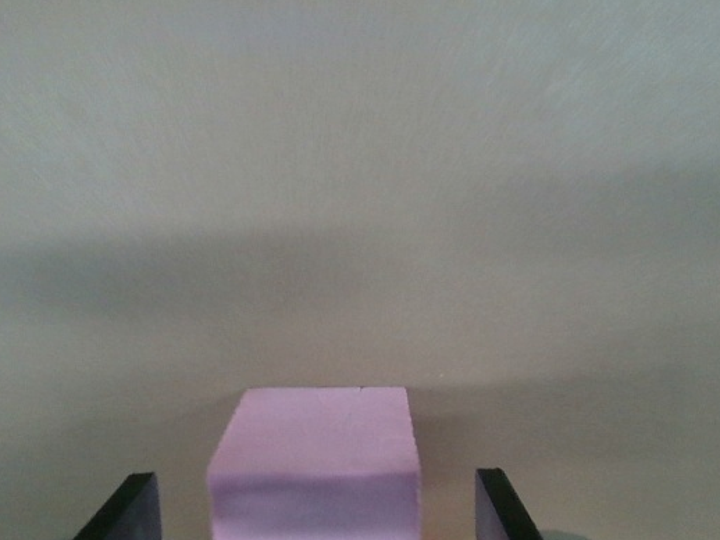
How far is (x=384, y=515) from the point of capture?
146 mm

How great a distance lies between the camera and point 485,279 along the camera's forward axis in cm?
20.2

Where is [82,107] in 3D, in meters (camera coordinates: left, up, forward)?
(0.101, 0.059, 0.194)

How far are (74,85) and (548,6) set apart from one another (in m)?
0.17

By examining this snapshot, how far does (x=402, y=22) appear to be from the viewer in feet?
0.61

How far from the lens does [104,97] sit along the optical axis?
193 millimetres

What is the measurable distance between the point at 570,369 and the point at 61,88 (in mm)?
217

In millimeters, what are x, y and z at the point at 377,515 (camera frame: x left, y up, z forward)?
(-5, -68, 146)

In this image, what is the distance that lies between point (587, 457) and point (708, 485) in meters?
0.05

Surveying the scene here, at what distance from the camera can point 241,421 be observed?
0.590 feet

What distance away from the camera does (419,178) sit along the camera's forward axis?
195mm

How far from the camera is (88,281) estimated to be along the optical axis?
0.21 metres

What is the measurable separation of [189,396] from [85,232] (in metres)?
0.08

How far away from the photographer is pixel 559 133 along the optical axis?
190 mm

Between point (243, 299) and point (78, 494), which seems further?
point (78, 494)

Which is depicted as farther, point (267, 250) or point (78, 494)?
point (78, 494)

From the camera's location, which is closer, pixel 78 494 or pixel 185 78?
pixel 185 78

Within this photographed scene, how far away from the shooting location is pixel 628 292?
20.1 centimetres

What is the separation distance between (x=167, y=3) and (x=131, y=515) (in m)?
0.16

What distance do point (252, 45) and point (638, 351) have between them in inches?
7.19

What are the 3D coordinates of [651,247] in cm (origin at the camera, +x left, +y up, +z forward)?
(-10.7, 0.8, 19.8)
